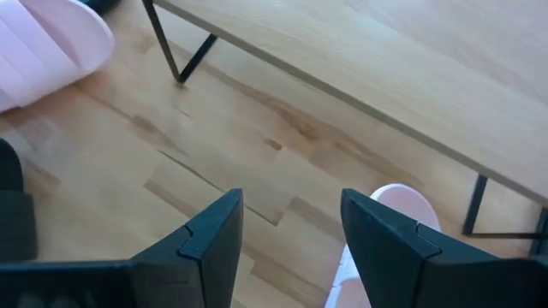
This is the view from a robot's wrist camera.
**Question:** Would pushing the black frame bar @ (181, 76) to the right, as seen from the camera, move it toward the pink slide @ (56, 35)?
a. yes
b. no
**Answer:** b

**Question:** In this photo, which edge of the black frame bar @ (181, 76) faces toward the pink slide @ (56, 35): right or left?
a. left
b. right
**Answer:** a

